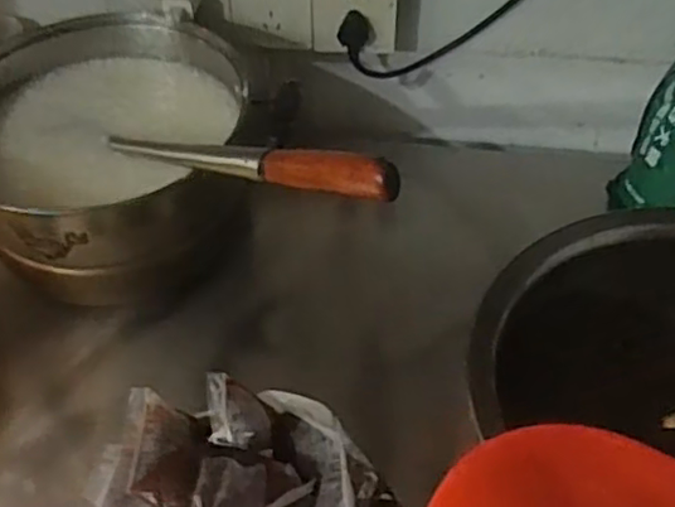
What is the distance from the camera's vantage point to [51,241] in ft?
2.042

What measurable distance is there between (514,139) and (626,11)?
177 mm

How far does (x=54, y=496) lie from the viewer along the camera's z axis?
0.582m

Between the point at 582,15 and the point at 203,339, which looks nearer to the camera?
the point at 203,339

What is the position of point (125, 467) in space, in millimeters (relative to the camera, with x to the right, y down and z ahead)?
(-152, 153, 532)

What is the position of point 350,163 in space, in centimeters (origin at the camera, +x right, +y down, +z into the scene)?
(0.7, -5.4, 46.4)

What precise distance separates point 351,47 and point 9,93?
0.347 metres

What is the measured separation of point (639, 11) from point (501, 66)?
14.0 centimetres

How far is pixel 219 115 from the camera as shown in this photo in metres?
0.726

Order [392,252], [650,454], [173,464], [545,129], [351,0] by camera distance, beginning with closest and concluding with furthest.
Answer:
[650,454] < [173,464] < [351,0] < [545,129] < [392,252]

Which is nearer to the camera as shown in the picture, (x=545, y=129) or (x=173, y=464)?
(x=173, y=464)

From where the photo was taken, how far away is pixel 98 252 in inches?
26.14

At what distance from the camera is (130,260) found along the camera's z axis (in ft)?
2.243

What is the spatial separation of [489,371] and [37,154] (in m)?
0.453

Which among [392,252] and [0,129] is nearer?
[0,129]

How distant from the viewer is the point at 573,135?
89.8 centimetres

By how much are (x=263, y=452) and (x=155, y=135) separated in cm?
32.6

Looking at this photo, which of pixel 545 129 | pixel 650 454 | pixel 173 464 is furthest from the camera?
pixel 545 129

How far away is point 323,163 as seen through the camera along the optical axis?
0.478 m

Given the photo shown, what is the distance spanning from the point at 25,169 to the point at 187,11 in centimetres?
22.4

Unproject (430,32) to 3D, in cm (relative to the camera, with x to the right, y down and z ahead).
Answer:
(9.7, -23.5, 83.5)

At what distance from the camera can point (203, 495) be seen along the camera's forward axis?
48.9 centimetres

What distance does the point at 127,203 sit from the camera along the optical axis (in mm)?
671
